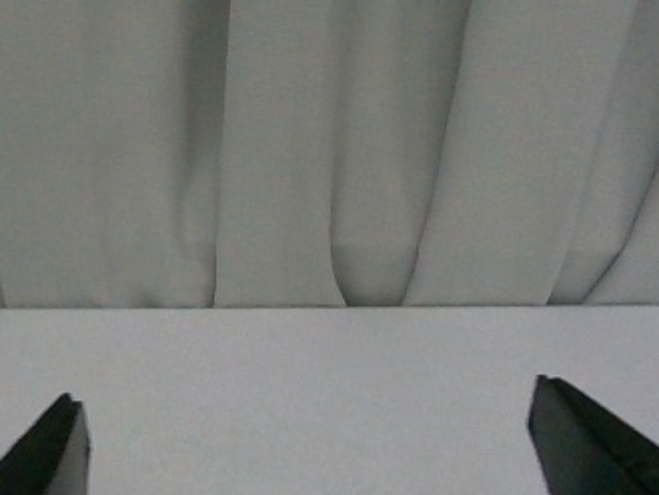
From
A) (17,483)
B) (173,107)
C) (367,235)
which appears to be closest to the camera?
(17,483)

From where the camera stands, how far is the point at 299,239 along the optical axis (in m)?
0.499

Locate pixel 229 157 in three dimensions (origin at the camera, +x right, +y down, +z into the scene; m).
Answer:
(-0.057, -0.051, 0.447)

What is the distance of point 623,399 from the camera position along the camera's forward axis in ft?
1.652

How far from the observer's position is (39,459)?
0.081 meters

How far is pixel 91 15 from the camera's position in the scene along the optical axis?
1.284ft

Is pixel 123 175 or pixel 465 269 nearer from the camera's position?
pixel 123 175

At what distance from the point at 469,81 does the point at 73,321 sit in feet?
0.962

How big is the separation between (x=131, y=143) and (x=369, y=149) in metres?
0.138

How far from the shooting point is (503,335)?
54.5cm

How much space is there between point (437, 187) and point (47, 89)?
23.2cm

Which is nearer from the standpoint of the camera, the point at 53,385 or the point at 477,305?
the point at 53,385

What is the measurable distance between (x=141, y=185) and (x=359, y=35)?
0.153 meters

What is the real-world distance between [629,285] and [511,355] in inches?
4.06

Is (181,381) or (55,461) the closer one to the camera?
(55,461)

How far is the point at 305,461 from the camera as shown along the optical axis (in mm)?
438

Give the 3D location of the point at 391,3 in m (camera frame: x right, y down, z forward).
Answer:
(0.032, -0.129, 0.424)

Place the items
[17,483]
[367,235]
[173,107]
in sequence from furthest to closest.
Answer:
[367,235], [173,107], [17,483]

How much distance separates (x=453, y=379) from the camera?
0.504m

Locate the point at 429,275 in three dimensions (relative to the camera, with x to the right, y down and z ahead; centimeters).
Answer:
(6.4, 1.8, 54.0)

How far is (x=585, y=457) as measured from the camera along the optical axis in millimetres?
91

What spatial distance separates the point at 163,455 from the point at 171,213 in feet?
0.475

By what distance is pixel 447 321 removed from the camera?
1.812 feet
